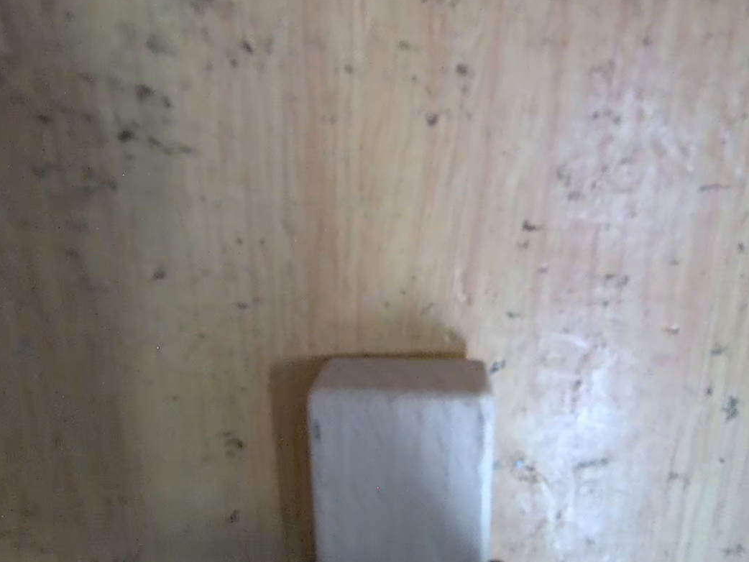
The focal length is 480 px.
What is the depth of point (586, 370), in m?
0.090
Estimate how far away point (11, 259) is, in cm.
7.8
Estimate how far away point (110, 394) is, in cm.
8.5
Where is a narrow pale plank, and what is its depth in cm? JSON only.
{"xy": [398, 413], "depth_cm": 7.1}
